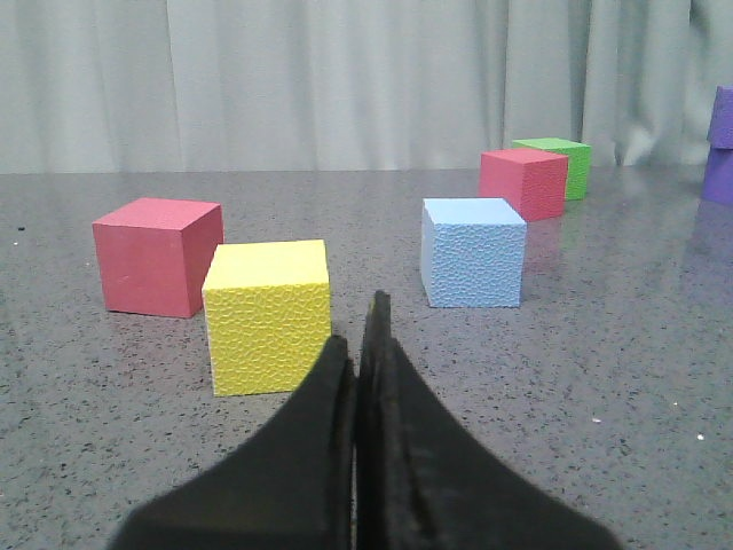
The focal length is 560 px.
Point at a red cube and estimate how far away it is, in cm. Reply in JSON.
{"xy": [156, 253], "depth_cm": 35.0}
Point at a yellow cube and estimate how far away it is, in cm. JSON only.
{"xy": [269, 315], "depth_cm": 27.1}
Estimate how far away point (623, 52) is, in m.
0.747
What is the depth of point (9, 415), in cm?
27.2
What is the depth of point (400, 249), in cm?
48.4
